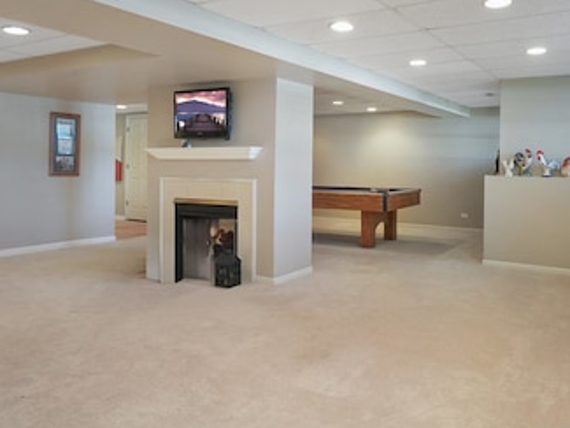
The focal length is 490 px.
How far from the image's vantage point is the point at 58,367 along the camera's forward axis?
3.30 m

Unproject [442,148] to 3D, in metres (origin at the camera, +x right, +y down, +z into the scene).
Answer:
(3.05, -1.27, 9.06)

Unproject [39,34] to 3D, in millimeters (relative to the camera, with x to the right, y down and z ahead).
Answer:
(-1990, -1505, 4235)

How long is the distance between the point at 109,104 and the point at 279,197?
13.6ft

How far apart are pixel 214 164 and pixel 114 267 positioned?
1.89m

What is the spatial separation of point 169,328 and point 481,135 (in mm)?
6959

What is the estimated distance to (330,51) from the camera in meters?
4.42

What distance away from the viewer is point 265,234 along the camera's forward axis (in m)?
5.25

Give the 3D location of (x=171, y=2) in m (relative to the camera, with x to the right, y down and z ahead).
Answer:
(-0.69, -1.32, 3.06)

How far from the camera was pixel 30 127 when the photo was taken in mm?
7295

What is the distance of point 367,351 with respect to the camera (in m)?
3.36

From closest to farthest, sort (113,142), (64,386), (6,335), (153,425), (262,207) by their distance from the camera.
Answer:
(153,425) < (64,386) < (6,335) < (262,207) < (113,142)

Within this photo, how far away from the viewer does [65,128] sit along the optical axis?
7.66 meters

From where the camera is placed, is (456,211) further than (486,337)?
Yes

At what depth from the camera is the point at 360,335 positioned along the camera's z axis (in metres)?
3.67

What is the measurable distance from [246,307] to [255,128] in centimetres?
186

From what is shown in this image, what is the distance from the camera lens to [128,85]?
19.3 ft

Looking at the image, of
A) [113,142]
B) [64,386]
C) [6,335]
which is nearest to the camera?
[64,386]

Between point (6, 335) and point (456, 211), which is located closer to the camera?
point (6, 335)

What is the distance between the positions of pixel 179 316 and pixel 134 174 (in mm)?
7249

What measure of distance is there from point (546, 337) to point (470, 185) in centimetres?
576

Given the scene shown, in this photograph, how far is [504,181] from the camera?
5723 millimetres
